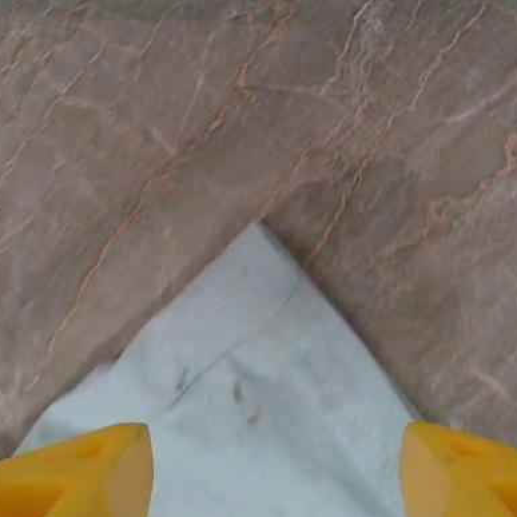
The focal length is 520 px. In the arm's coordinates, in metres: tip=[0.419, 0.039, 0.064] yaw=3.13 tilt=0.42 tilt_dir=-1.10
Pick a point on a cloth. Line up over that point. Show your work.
Cloth: pixel (275, 418)
Going straight down, the gripper lands at: (310, 370)
Offset right in the picture ≈ -0.010 m
Offset up in the picture ≈ -0.013 m
Picture right, in the arm's axes = (cos(yaw), sin(yaw)) = (cos(3.13), sin(3.13)) = (-1.000, 0.012)
Picture up, in the arm's axes = (-sin(yaw), cos(yaw)) = (-0.012, -1.000)
Move = offset right * picture right + offset up * picture up = -0.010 * (-1.000, 0.012) + (-0.013) * (-0.012, -1.000) = (0.010, 0.013) m
Goal = tip + move = (0.419, 0.039) + (0.010, 0.013) = (0.429, 0.052) m
Distance to move = sqrt(0.010^2 + 0.013^2) = 0.016 m
Lined up already (within 0.02 m)? 0.016 < 0.02, so yes
